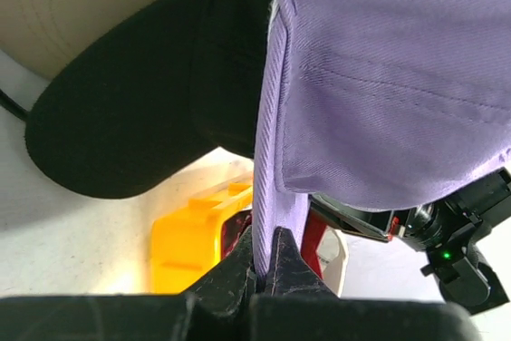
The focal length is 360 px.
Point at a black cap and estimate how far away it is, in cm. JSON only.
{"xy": [164, 92], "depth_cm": 14.1}
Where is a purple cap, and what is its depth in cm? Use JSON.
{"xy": [408, 83], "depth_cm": 8.9}
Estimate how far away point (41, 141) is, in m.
0.162
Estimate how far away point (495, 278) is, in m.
0.362
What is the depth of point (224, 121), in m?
0.145
